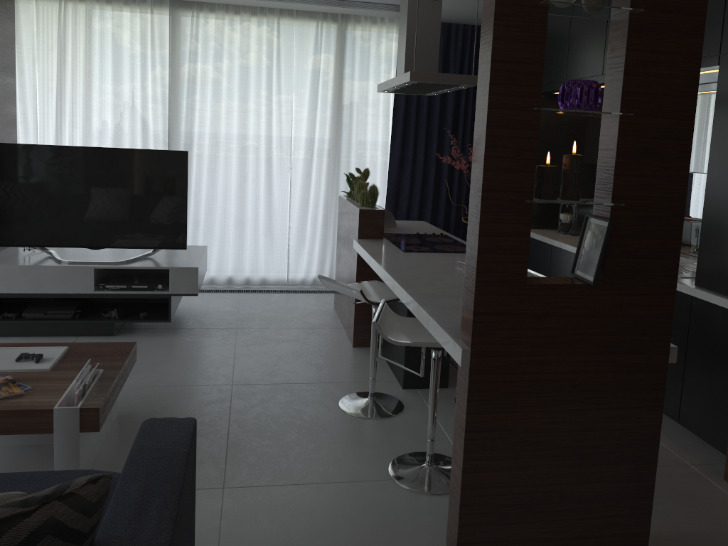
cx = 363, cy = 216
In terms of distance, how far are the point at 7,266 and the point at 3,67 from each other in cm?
146

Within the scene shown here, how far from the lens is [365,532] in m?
2.29

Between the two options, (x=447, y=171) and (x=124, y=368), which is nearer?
(x=124, y=368)

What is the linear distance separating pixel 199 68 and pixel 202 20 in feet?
1.39

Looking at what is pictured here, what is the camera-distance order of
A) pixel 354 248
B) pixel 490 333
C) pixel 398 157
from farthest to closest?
pixel 398 157, pixel 354 248, pixel 490 333

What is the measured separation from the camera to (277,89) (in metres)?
5.73

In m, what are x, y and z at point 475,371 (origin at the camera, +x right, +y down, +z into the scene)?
(0.37, 0.51, 2.06)

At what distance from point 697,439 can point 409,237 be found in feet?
6.80

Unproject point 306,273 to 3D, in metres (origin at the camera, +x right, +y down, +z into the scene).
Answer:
(-0.55, 0.54, 6.01)

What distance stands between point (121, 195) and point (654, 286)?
3.50 meters

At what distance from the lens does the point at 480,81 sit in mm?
2025

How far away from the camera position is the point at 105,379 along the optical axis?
2708 mm

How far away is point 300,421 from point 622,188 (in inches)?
77.1

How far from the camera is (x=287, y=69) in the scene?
573cm

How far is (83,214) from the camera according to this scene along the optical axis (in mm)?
4333

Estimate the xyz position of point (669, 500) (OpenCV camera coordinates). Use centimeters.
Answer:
(127, 117, 260)

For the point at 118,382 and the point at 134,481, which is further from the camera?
the point at 118,382

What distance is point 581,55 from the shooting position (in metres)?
4.38

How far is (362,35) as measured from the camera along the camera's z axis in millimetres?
5799

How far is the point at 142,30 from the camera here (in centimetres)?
547

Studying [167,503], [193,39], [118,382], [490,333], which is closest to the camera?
[167,503]

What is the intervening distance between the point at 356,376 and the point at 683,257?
227cm
